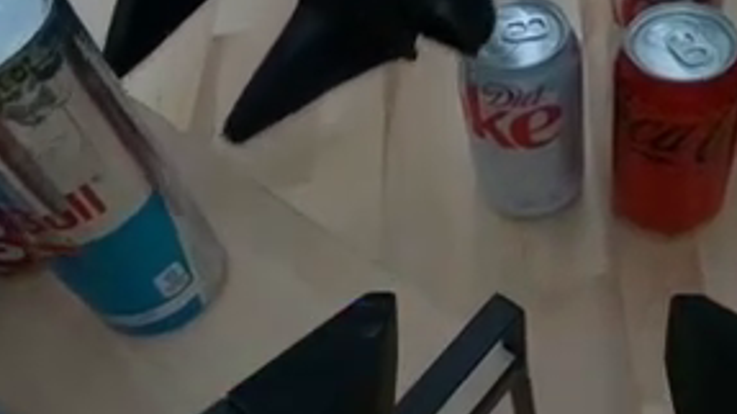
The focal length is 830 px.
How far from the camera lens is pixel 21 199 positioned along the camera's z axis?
0.252m

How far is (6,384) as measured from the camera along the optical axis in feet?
1.017

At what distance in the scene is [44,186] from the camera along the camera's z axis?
9.78 inches

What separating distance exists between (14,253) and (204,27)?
1.171ft

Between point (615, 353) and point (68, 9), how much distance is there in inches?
12.19

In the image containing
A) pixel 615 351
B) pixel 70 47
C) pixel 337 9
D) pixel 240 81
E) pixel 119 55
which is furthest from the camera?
pixel 240 81

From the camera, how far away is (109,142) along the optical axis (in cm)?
25.2

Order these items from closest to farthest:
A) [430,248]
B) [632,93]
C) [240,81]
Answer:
[632,93], [430,248], [240,81]

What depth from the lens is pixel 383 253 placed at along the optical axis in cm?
49.2

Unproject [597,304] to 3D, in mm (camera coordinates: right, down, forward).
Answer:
(125, 53, 442)

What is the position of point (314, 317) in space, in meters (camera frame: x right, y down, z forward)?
(-0.018, 0.039, 0.301)

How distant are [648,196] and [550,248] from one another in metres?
0.065

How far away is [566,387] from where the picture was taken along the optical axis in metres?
0.418

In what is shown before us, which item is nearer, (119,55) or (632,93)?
(119,55)

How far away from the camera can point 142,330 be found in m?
0.308

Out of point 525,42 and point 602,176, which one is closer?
point 525,42

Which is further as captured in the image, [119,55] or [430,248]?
[430,248]

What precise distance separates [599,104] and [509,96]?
14.8 centimetres

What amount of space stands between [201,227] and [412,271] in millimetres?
194

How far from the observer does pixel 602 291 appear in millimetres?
446

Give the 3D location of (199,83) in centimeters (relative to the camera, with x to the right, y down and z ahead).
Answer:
(-12.0, -8.9, 61.7)

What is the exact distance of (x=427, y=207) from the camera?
506 millimetres

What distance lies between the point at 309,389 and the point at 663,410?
36.5cm
